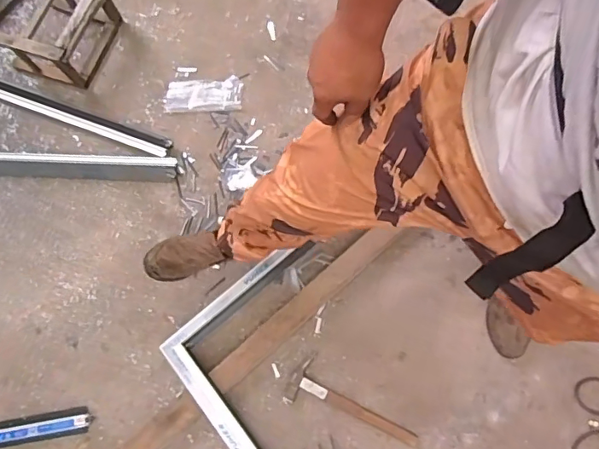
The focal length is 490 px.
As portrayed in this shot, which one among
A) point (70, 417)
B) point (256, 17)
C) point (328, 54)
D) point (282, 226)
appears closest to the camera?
point (328, 54)

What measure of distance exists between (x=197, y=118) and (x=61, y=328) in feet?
2.212

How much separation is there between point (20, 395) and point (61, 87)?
85.1 centimetres

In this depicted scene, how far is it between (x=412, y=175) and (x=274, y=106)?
859mm

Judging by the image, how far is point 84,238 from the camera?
130.5cm

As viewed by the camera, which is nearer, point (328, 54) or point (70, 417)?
point (328, 54)

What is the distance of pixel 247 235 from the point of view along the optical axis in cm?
91.2

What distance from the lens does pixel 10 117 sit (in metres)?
1.367

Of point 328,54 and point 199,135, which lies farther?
point 199,135

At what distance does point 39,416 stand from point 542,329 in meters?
1.149

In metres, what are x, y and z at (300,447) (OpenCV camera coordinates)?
(0.000, 0.537, 1.203)

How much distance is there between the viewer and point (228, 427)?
1.130 meters

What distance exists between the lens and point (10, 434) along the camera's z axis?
1151 mm

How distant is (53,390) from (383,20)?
47.78 inches

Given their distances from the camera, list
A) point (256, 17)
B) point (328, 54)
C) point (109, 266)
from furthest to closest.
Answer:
1. point (256, 17)
2. point (109, 266)
3. point (328, 54)

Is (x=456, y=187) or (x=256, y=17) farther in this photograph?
(x=256, y=17)

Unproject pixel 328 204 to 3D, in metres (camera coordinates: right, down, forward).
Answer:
(0.037, -0.027, 0.660)

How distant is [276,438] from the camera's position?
3.936 feet

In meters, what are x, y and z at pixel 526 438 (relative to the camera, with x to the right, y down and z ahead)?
(0.524, 0.498, 1.208)

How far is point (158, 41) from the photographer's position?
1.420 metres

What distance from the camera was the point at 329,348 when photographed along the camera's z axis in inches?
49.16

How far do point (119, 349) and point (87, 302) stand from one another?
154mm

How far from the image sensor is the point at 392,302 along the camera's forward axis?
1283 millimetres
